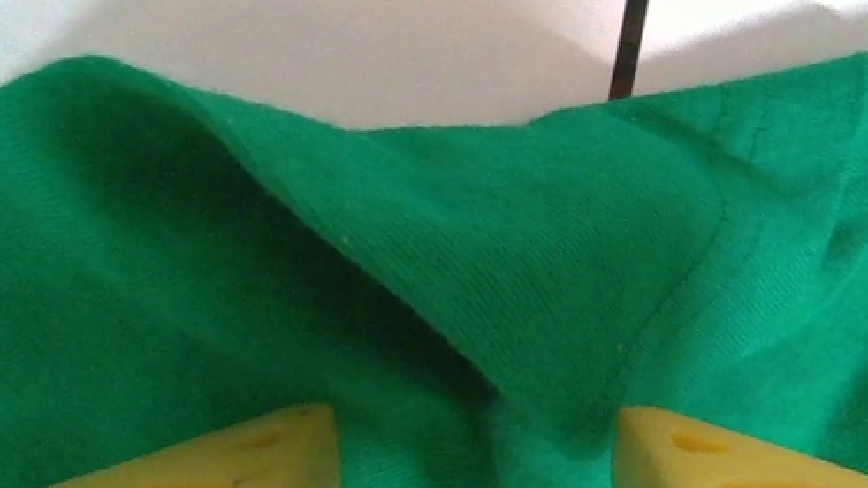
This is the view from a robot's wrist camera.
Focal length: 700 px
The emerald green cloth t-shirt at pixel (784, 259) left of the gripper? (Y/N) N
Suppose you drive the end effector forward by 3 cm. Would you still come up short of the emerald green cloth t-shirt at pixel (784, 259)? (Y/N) N
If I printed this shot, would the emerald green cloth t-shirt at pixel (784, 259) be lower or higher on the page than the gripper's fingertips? higher
